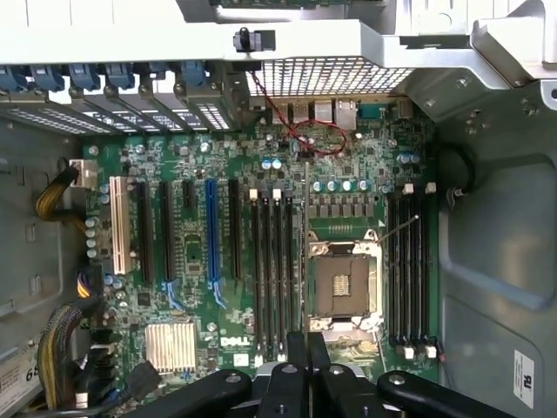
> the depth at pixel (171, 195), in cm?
30.7 centimetres
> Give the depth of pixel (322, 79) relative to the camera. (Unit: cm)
23.9 centimetres
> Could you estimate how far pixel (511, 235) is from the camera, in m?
0.219 metres
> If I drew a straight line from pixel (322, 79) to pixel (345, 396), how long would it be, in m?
0.208 metres
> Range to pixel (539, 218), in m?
0.190 metres
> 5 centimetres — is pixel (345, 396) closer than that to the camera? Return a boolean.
False
